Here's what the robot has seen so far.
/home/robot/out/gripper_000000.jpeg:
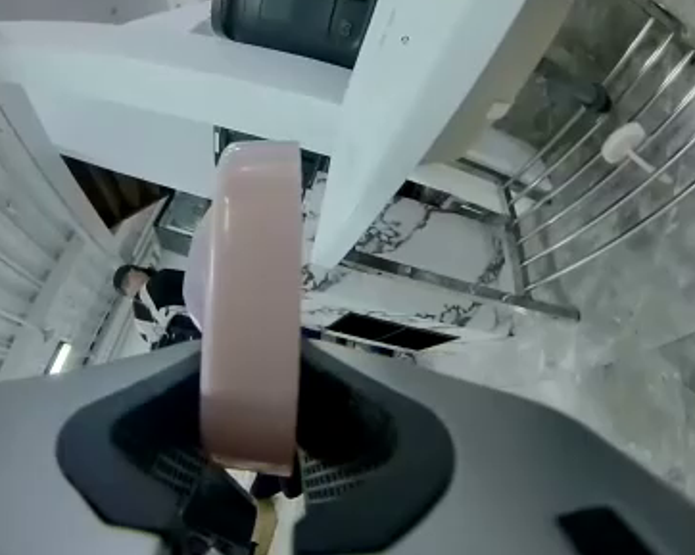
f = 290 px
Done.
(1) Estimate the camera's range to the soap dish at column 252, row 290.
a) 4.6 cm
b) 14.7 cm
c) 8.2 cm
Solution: c
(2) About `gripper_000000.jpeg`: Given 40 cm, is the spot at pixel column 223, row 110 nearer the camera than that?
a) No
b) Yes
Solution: a
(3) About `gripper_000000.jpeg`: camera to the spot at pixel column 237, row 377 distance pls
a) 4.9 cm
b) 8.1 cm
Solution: b
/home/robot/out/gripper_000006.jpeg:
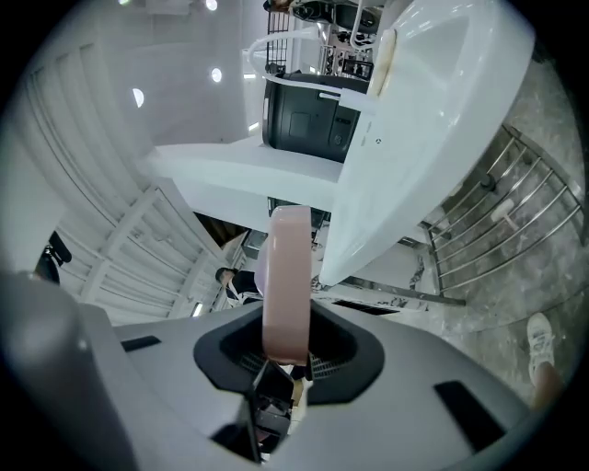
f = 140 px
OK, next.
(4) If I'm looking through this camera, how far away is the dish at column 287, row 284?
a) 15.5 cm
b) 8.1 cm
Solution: b
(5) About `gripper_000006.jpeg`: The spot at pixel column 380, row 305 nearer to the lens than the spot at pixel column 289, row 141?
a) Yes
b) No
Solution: a
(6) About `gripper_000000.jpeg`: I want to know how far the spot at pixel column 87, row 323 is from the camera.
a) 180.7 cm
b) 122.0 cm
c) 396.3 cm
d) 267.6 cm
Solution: d
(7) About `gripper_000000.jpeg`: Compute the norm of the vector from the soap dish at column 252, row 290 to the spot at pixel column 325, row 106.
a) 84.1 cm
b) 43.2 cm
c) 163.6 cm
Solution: a
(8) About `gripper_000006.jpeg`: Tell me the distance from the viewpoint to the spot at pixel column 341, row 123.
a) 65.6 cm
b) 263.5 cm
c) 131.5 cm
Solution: a
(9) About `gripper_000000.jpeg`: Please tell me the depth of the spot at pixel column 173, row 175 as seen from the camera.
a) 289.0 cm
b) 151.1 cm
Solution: b
